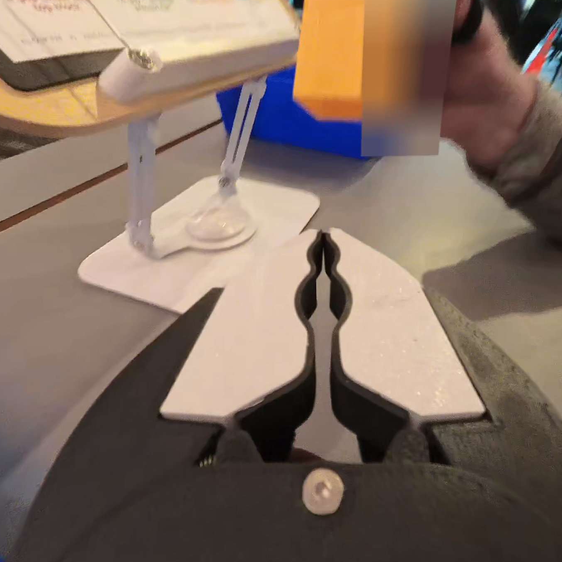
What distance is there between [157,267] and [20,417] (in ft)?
0.464

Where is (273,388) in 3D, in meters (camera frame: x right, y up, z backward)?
(-0.001, -0.021, -0.070)

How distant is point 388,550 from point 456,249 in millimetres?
341

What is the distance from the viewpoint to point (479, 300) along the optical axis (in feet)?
0.909

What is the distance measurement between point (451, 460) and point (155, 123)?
0.795 feet

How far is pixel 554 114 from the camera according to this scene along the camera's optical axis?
0.239m

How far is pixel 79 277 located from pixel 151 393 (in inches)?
11.73

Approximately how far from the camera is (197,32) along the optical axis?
9.32 inches

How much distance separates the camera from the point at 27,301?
308mm

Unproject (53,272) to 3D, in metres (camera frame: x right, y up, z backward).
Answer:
(-0.201, 0.010, -0.334)

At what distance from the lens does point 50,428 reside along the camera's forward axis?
0.227 meters

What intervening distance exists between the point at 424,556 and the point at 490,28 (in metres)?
0.299

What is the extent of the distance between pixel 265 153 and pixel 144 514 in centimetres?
53.7

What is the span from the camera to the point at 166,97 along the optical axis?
20.3 cm

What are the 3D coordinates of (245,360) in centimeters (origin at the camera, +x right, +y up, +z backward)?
(-0.7, -1.7, -7.6)

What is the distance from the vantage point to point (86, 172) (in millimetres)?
493

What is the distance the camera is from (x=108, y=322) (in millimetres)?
286

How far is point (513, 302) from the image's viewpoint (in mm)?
272
